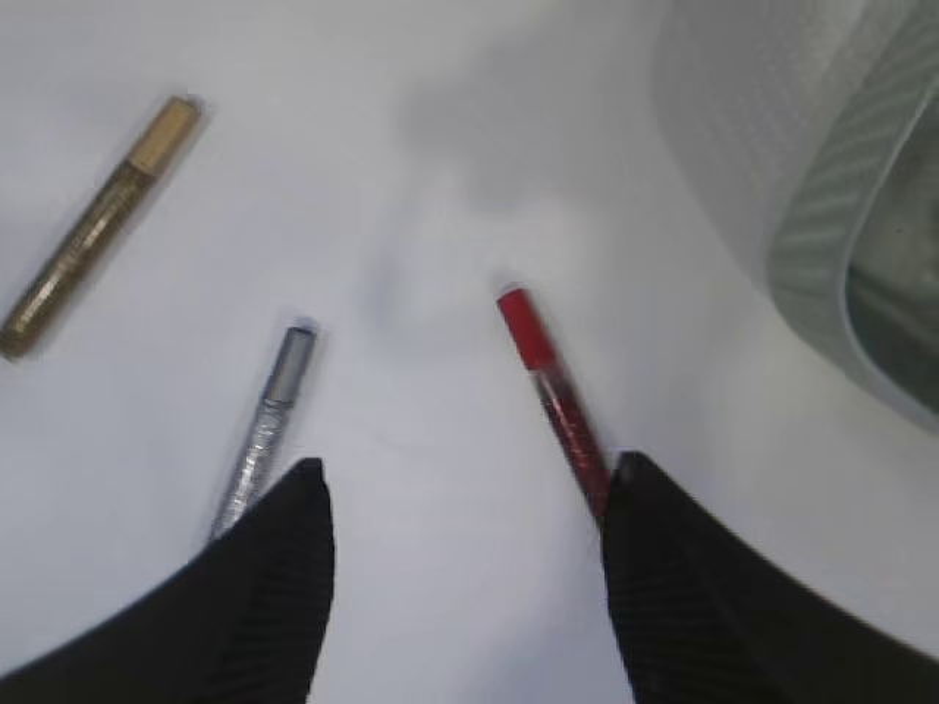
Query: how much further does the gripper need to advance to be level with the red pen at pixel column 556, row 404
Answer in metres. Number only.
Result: 0.155
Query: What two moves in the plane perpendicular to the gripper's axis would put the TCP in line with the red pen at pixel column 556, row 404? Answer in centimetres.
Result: 4.0 right, 7.9 down
